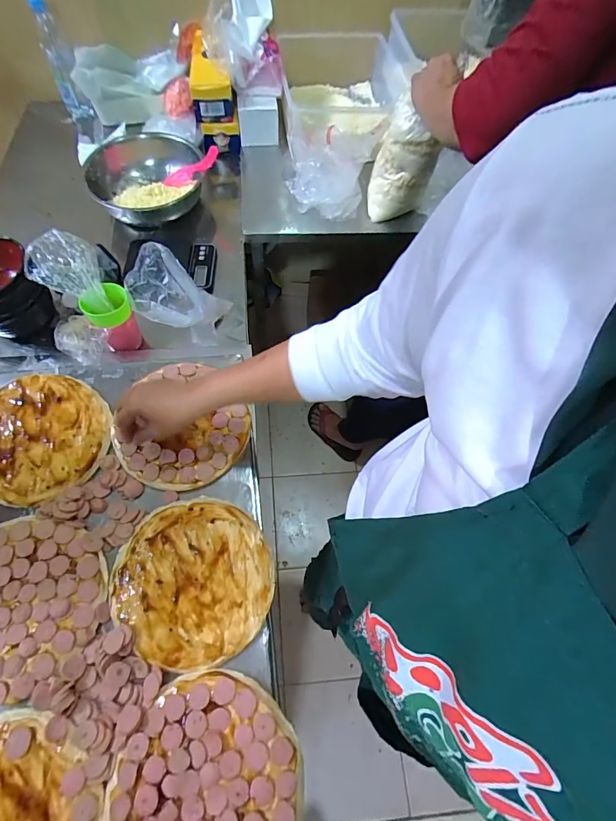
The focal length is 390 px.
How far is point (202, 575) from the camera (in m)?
0.487
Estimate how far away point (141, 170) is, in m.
0.852
